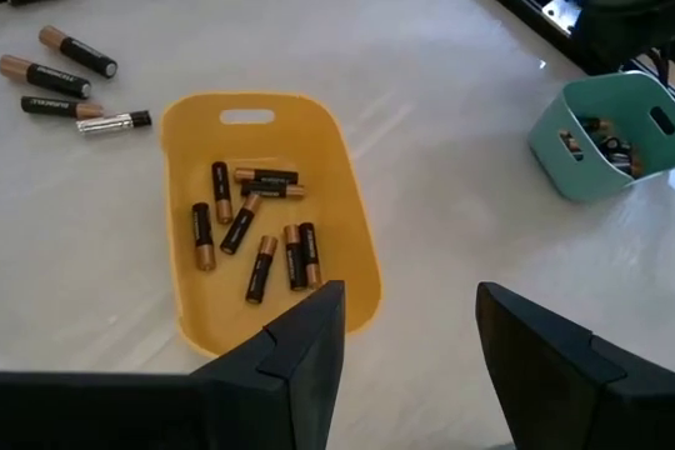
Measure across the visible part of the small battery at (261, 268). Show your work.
Physical size ≈ 4.4 cm
Edge pixels: (252, 303), (270, 236)
Apparent size = √((270 - 252)² + (303 - 236)²) = 69 px
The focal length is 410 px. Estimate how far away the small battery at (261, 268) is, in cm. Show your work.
Depth = focal length · physical size / apparent size = 410 · 4.4 / 69 = 26.1 cm
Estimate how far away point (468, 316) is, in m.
0.290
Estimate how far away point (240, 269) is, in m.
0.253
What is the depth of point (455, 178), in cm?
34.5
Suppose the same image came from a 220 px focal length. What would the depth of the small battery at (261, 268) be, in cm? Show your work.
Depth = focal length · physical size / apparent size = 220 · 4.4 / 69 = 14.0 cm
